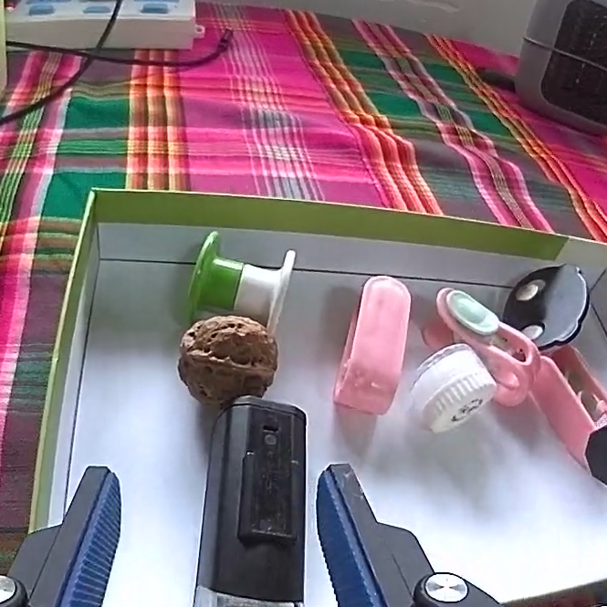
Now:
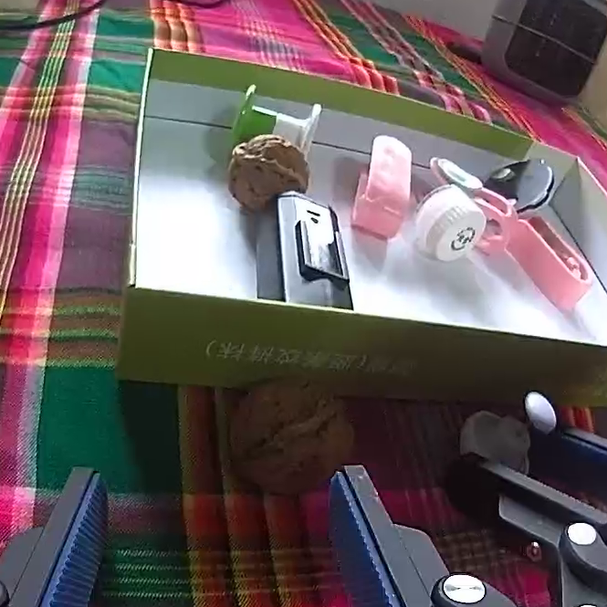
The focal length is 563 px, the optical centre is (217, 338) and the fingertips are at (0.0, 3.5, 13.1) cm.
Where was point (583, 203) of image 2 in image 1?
out of view
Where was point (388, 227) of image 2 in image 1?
[376, 406]
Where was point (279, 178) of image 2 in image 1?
[234, 379]
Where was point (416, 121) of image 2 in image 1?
[424, 235]
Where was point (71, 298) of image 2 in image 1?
[7, 539]
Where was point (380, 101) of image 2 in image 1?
[380, 214]
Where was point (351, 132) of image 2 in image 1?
[346, 257]
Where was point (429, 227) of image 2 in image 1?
[425, 404]
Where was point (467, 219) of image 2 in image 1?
[472, 395]
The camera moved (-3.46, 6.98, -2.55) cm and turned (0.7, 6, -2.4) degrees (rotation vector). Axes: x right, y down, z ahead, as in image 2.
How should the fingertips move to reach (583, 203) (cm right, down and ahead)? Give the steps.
Match in image 1: out of view, so can't triangulate
Depth by eye ≈ 25.7 cm
Right of the camera ≈ 20.3 cm
Down from the camera ≈ -7.5 cm
From the fingertips = (right, down, depth) - fingertips = (20.3, -7.5, 25.7) - (0.0, 3.5, 13.1) = (20.3, -11.0, 12.6) cm
Is that point where the fingertips would close? no
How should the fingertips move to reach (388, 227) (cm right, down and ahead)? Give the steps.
Match in image 1: (376, 406)
Lens distortion: small
Without the rotation = (376, 406) rotated by (-0.7, -6, 2.4) degrees = (311, 417)
Shift in y = 417 - 227 = 190 px
Pixels from centre = 417 - 338 = 79 px
Depth = (focal length · move down - pixels from centre · move ahead) / shift = (563 · 6.98 - 79 · (-2.55)) / 190 = (3929.74 - (-201.45)) / 190 = 4131.19 / 190 = 21.7 cm
Right of the camera ≈ 6.9 cm
Down from the camera ≈ -4.5 cm
From the fingertips = (right, down, depth) - fingertips = (6.9, -4.5, 21.7) - (0.0, 3.5, 13.1) = (6.9, -8.0, 8.6) cm
Is that point where the fingertips would close? no
